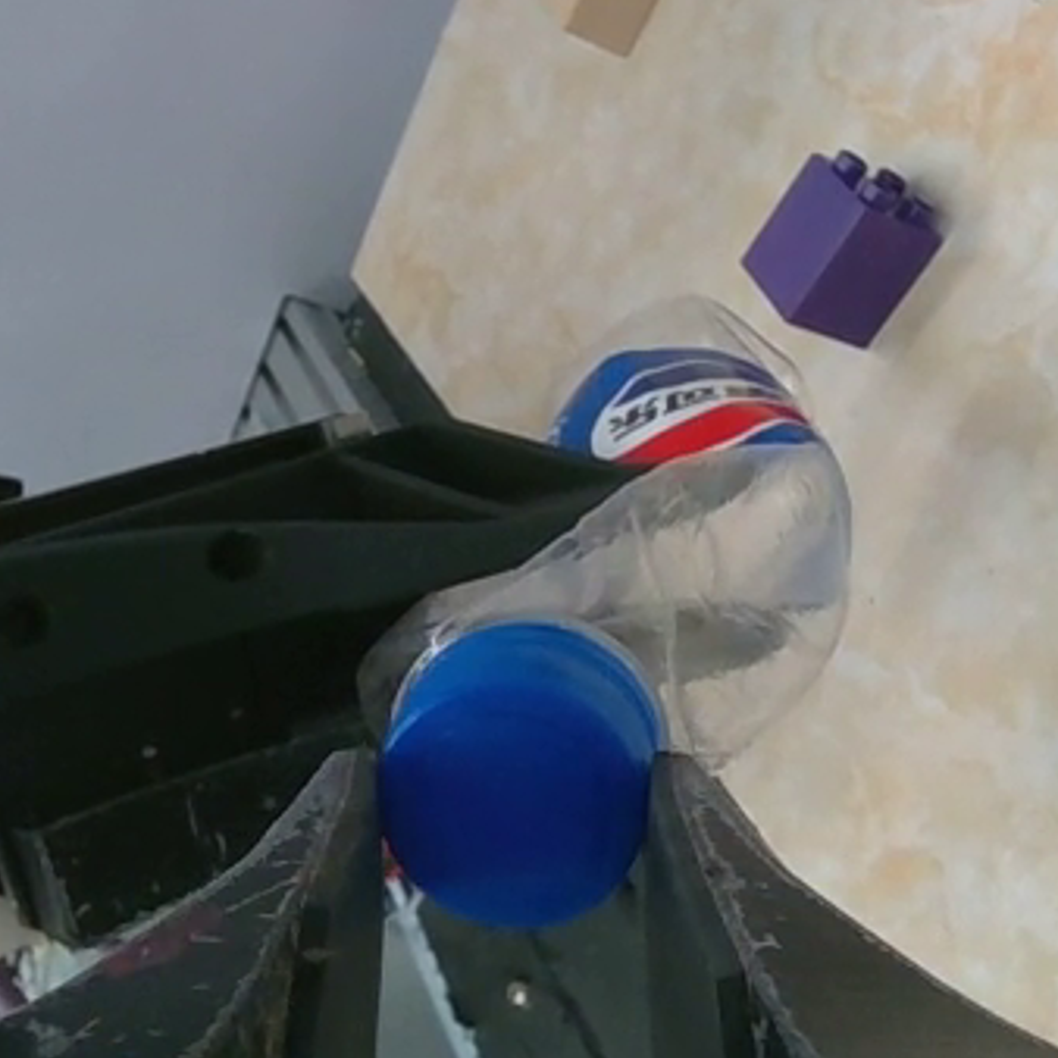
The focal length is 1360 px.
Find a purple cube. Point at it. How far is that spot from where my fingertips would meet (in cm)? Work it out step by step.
Where the fingertips would meet: pixel (525, 779), depth: about 14.9 cm
Purple cube: pixel (849, 239), depth: about 36.3 cm
Forward = object depth - fingertip depth = 36.3 - 14.9 = 21.4 cm
Right of the fingertips: about 8.1 cm
Down from the fingertips: about -11.5 cm
Straight-line distance = sqrt(forward^2 + right^2 + down^2) = sqrt(21.4^2 + 8.1^2 + (-11.5)^2) = 25.6 cm
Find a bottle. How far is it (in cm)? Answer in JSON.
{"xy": [730, 611], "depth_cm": 19.4}
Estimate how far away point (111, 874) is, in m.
0.205
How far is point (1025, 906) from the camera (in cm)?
32.6
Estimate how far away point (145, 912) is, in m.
0.207
